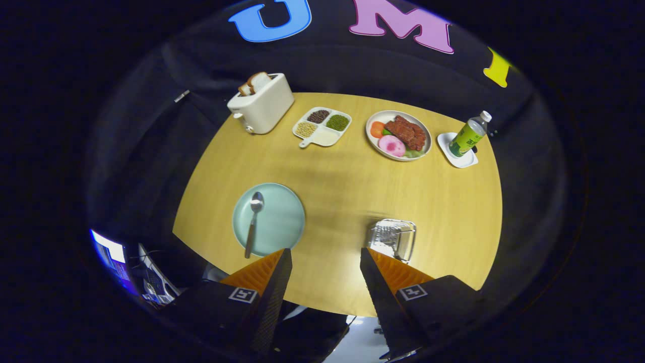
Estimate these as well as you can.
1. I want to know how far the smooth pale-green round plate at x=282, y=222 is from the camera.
about 387 millimetres
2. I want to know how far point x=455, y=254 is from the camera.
about 285 millimetres
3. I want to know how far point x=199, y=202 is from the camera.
about 452 millimetres
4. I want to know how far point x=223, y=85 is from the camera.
about 544 millimetres
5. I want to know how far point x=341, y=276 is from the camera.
about 313 millimetres
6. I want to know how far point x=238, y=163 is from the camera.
about 488 millimetres
